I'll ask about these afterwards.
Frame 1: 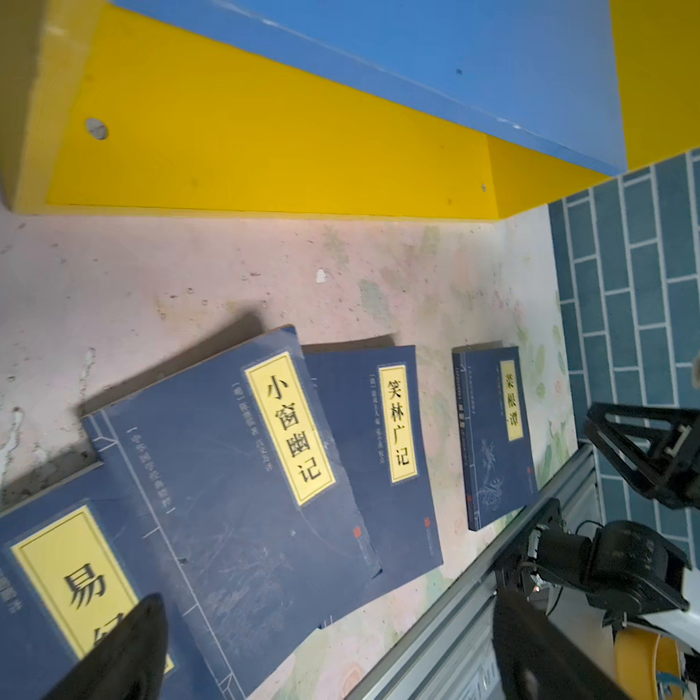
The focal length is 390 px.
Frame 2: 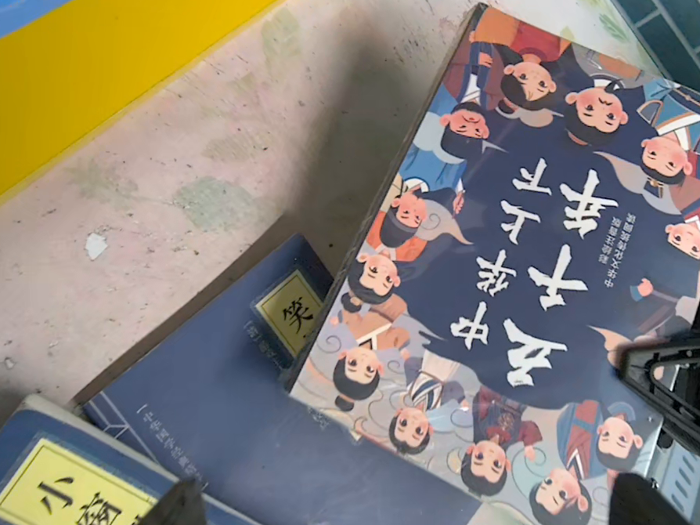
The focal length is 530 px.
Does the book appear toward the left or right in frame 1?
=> right
